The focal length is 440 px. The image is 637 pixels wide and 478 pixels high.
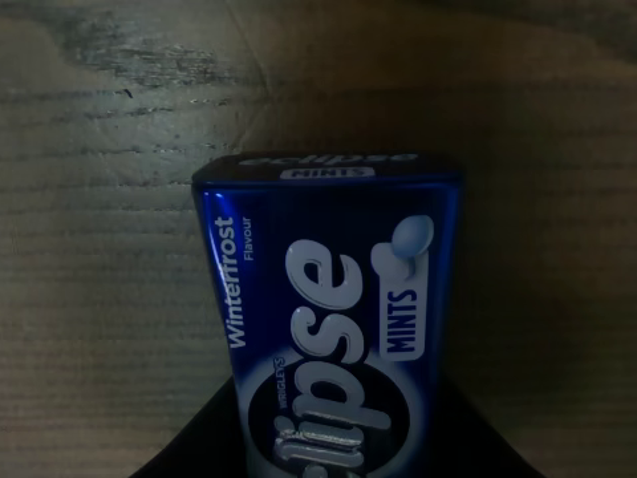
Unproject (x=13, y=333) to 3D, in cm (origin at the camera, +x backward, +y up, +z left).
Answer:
(-10.0, -2.1, 6.7)

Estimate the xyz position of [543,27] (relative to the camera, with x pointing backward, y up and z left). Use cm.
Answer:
(-7.3, 3.7, -3.9)

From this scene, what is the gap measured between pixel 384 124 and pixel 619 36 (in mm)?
44

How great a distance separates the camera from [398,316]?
6.4 cm

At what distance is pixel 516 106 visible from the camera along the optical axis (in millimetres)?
78

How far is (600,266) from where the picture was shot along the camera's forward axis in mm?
87

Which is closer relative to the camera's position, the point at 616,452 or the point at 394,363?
the point at 394,363

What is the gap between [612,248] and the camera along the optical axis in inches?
3.36

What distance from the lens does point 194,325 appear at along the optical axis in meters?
0.097

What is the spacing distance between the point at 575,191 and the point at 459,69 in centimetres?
3.3

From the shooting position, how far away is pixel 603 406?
98 millimetres

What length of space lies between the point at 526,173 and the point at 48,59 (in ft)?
0.297

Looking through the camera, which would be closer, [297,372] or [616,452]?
[297,372]

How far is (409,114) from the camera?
0.080m

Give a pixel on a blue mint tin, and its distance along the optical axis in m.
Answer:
[332, 319], 0.065 m

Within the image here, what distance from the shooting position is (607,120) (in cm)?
7.8

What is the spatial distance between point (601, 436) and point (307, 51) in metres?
0.111
